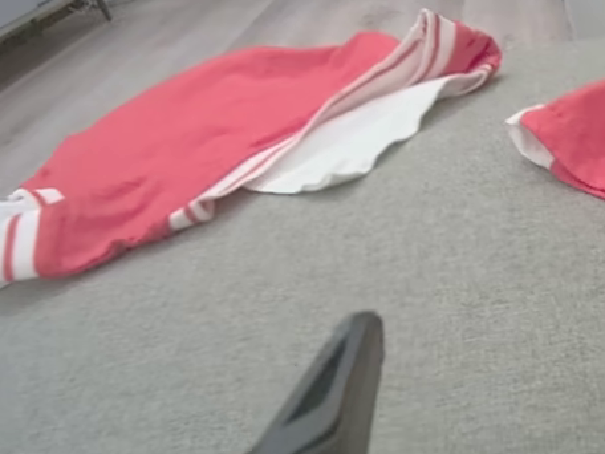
- the spot at pixel (130, 81) z-depth: 84.1 in
- line length the spot at pixel (130, 81) to the spot at pixel (502, 317): 81.2 in
- extra depth of the spot at pixel (135, 116) over the spot at pixel (502, 317): 11.2 in
- the spot at pixel (135, 116)–the spot at pixel (405, 300) distance: 12.1 in
